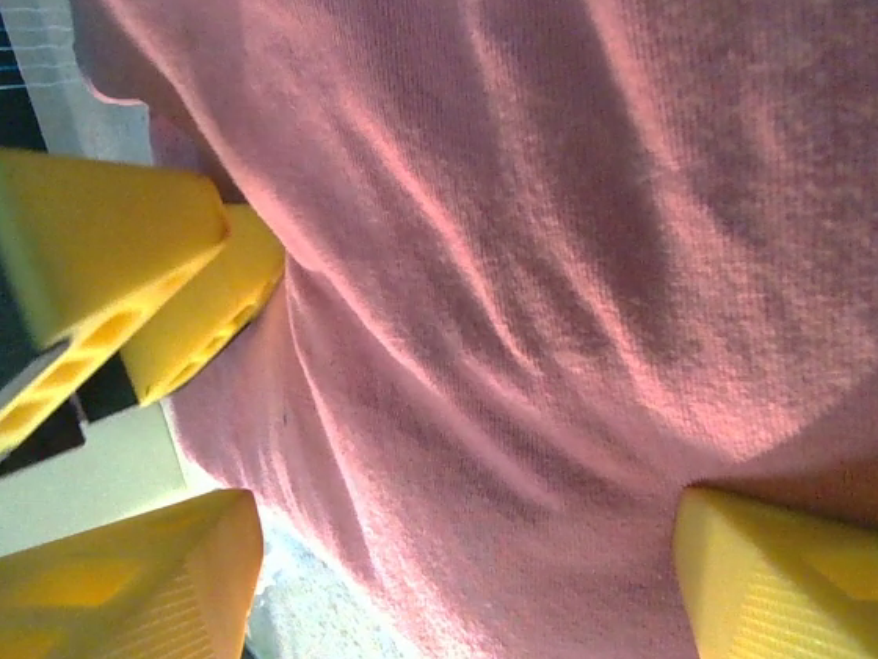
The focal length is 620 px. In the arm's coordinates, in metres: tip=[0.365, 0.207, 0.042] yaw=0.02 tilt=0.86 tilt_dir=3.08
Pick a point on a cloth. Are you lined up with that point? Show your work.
Cloth: at (602, 179)
Going straight down, the gripper lands at: (547, 470)
Offset right in the picture ~ 0.005 m
Offset up in the picture ~ 0.050 m
Picture right, in the arm's axes = (cos(yaw), sin(yaw)) = (cos(0.02), sin(0.02)) = (1.000, 0.020)
Picture up, in the arm's axes = (-sin(yaw), cos(yaw)) = (-0.020, 1.000)
Move = offset right * picture right + offset up * picture up = 0.005 * (1.000, 0.020) + 0.050 * (-0.020, 1.000) = (0.004, 0.050) m
New position = tip + move = (0.365, 0.207) + (0.004, 0.050) = (0.369, 0.257) m
Distance to move = sqrt(0.004**2 + 0.050**2) = 0.050 m
Lined up (within 0.02 m)? 0.050 >= 0.02, so no
